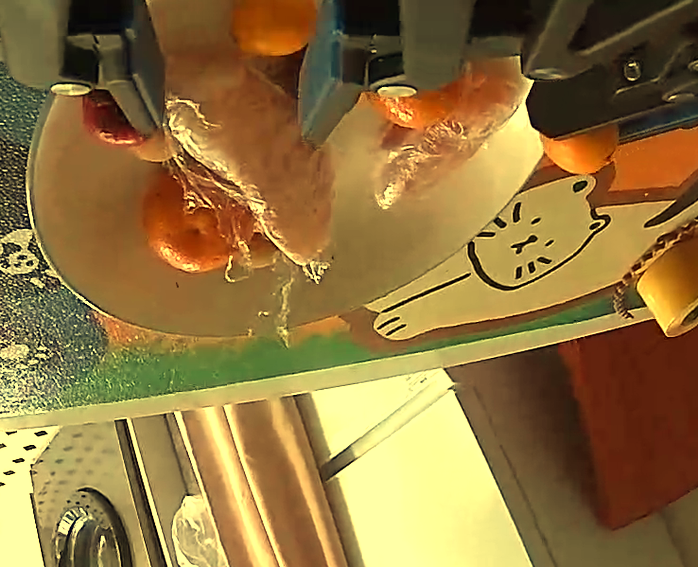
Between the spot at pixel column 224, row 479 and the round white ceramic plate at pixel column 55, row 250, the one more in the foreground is the round white ceramic plate at pixel column 55, row 250.
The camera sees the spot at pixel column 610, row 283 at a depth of 55.2 centimeters.
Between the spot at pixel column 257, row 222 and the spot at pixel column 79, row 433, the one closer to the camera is the spot at pixel column 257, row 222.
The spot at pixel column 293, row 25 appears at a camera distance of 20.1 centimeters.
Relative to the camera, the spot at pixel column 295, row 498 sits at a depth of 121.0 centimeters.
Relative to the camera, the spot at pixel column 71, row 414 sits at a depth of 40.3 centimeters.
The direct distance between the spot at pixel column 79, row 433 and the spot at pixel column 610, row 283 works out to 161.4 centimeters.
